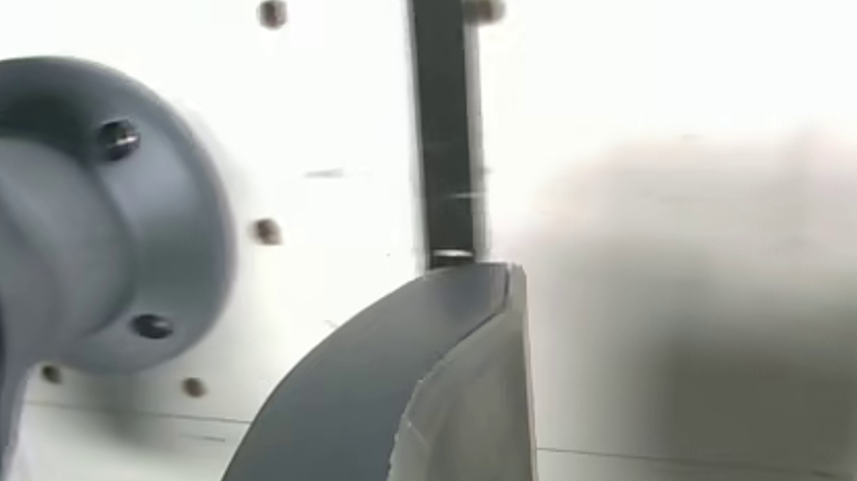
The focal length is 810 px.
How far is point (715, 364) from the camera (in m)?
0.255
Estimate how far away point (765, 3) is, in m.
0.211
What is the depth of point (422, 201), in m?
0.249
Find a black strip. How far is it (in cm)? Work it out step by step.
Location: (442, 38)
Endpoints: (417, 121), (477, 118)
Size in the image = sqrt((477 - 417)^2 + (121 - 118)^2) = 60 px
Physical size: about 1.8 cm
Distance = focal length * physical size / size in the image = 810 * 1.8 / 60 = 24.3 cm
